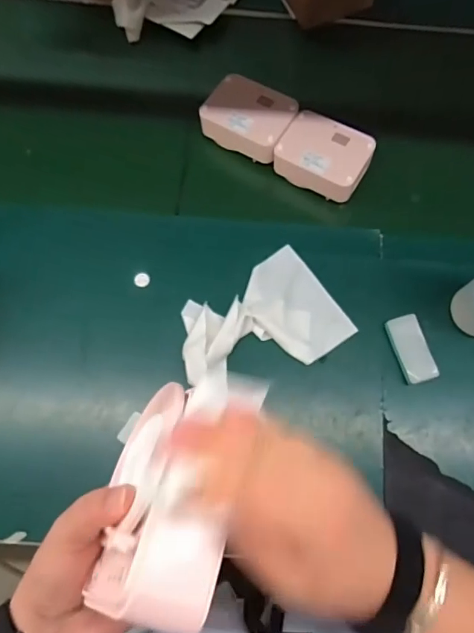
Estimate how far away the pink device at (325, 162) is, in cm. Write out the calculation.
Edge pixels: (279, 139), (364, 175)
Actual size ≈ 13.8 cm
Apparent size = √((364 − 279)² + (175 − 139)²) = 92 px
Focal length ≈ 480 px
Depth = focal length × actual size / apparent size = 480 × 13.8 / 92 = 72.0 cm
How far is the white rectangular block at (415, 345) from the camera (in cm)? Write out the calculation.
Edge pixels: (398, 317), (424, 382)
Actual size ≈ 9.5 cm
Apparent size = √((424 − 398)² + (382 − 317)²) = 70 px
Depth = focal length × actual size / apparent size = 480 × 9.5 / 70 = 65.1 cm
